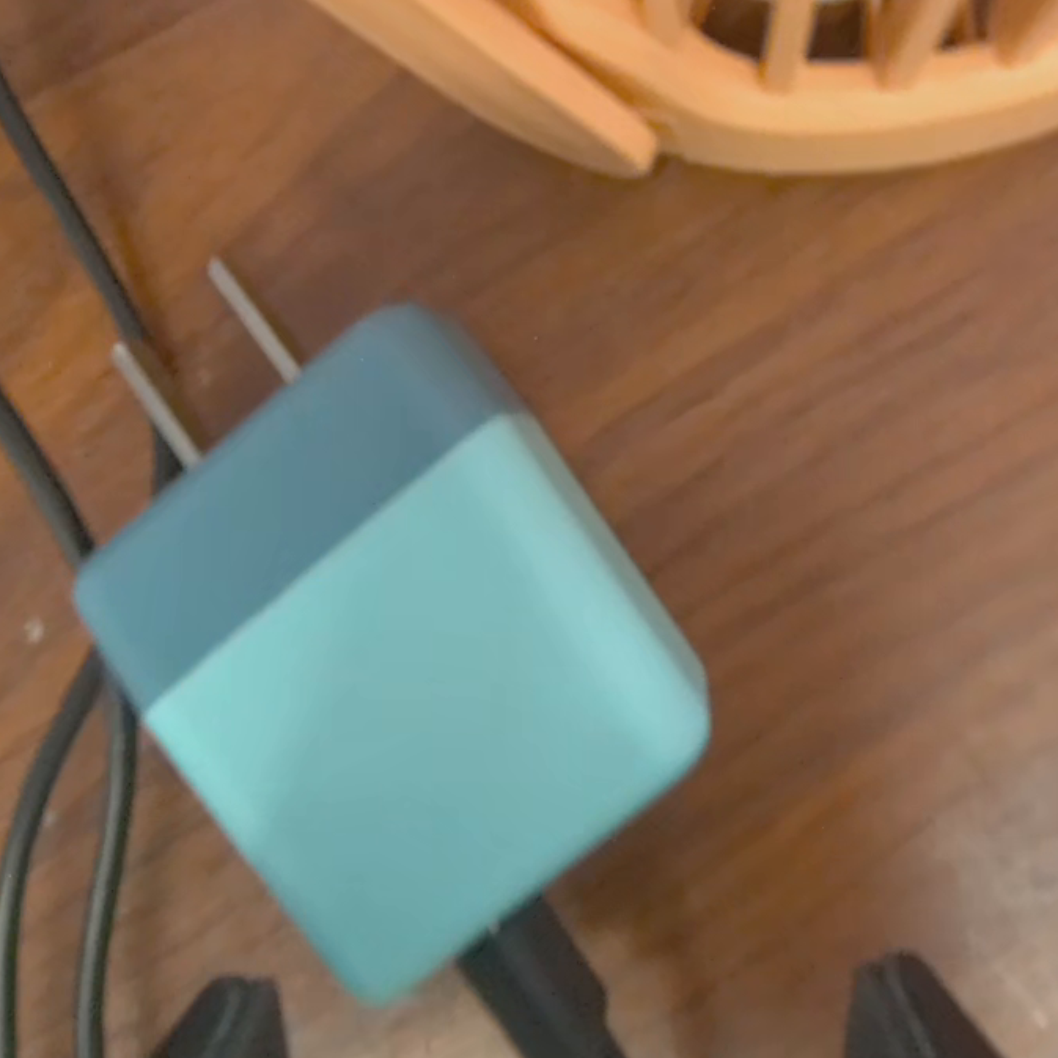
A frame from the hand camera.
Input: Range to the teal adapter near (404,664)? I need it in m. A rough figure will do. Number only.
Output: 0.08
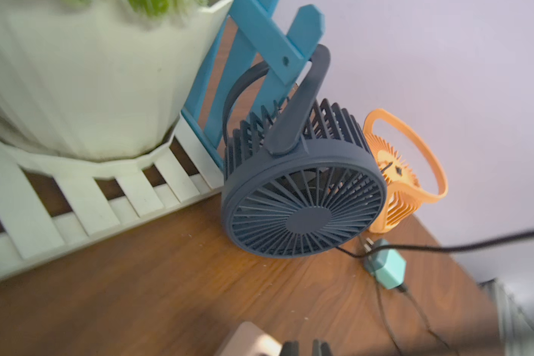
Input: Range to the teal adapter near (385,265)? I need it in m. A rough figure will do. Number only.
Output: 0.28
